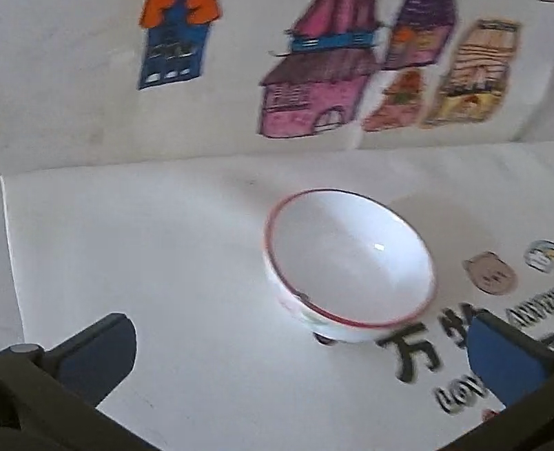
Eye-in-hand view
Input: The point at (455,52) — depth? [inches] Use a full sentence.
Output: The range from the camera to the point at (455,52) is 13.7 inches.
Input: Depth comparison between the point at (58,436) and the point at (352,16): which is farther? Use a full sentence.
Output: For the point at (58,436) versus the point at (352,16), the deeper object is the point at (352,16).
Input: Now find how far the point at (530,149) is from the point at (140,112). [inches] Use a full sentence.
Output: Measured point to point, the point at (140,112) and the point at (530,149) are 14.4 inches apart.
